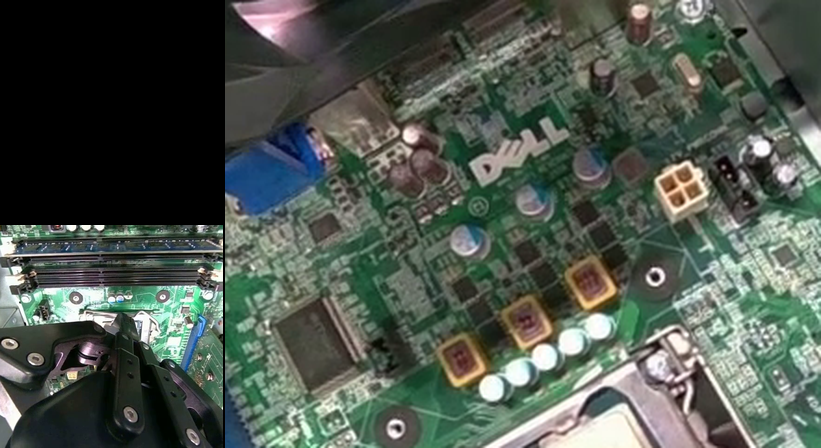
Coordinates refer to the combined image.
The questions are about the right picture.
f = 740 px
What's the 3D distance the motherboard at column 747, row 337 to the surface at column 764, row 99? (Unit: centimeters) 6.0 cm
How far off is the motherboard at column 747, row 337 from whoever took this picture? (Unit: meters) 0.176 m
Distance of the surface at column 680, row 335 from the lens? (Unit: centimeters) 17.6 cm
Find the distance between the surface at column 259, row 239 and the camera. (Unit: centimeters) 20.3 cm
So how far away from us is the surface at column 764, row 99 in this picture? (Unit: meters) 0.184 m
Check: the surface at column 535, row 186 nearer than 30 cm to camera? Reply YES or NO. YES
